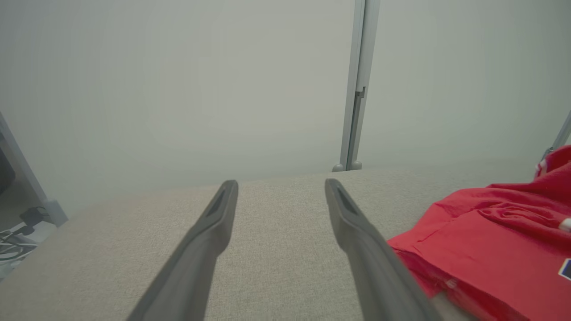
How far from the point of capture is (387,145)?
2.652 feet

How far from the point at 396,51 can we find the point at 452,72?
0.227 metres

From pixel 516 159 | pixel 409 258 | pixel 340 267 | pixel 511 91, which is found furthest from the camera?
pixel 511 91

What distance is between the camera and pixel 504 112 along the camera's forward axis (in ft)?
2.645

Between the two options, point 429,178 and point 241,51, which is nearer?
point 429,178

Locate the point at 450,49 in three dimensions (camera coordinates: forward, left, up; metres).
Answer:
(0.673, -0.527, 0.386)

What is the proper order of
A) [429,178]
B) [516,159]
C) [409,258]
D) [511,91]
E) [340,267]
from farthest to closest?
[511,91] > [516,159] > [429,178] > [340,267] > [409,258]

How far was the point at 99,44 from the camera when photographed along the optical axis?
1.702 ft

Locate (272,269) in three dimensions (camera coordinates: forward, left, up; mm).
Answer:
(253, 16, -117)

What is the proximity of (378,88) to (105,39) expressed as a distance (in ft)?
2.534

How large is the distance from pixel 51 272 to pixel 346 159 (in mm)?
775

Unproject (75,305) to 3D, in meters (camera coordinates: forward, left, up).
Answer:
(0.222, 0.229, -0.148)

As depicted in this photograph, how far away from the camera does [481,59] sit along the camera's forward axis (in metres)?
0.700

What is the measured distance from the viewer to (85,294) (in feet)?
0.768

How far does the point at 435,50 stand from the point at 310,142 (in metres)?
0.487

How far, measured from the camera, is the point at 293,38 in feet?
1.936

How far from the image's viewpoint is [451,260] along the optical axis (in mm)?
223

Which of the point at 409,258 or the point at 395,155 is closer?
the point at 409,258

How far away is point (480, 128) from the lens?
2.717 feet

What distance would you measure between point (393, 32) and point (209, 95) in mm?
569

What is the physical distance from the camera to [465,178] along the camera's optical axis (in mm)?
437

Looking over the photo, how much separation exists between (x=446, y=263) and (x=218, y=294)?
0.790 ft

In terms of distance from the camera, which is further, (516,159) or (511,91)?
(511,91)
